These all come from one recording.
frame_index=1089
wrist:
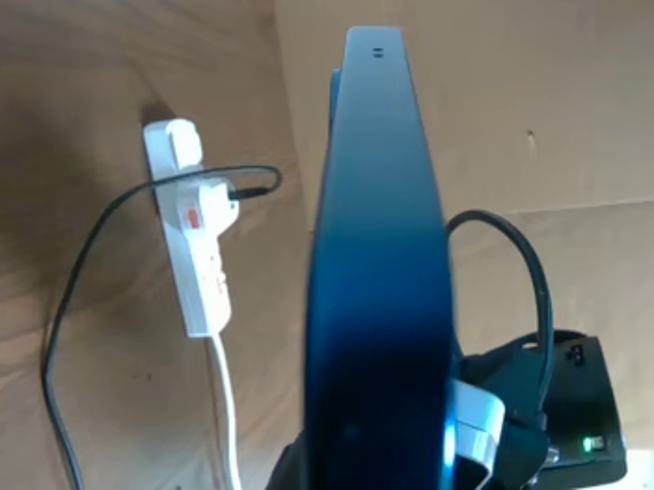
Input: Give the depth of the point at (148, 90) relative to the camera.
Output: about 22.2 in
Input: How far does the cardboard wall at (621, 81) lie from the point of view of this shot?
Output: about 31.4 in
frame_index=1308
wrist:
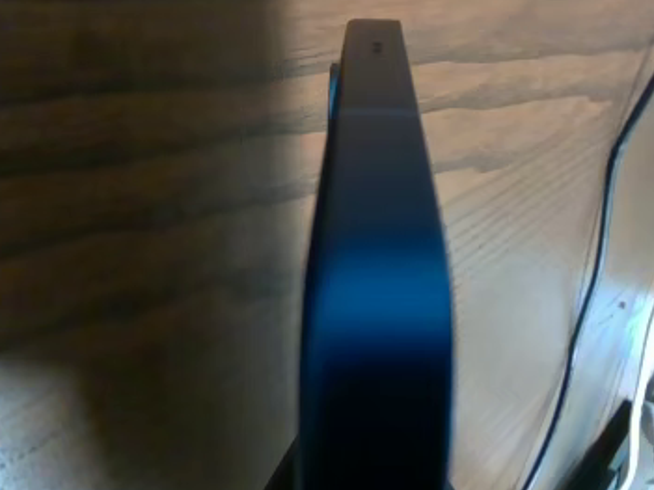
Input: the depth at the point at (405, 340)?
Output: about 2.1 in
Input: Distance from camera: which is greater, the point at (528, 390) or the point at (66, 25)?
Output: the point at (528, 390)
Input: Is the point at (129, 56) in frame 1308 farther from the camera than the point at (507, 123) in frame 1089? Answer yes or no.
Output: no
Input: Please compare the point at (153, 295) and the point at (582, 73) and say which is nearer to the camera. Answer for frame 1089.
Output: the point at (153, 295)
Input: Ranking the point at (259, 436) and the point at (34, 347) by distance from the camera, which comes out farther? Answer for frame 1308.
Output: the point at (259, 436)
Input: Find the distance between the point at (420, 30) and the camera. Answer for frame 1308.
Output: about 5.4 in
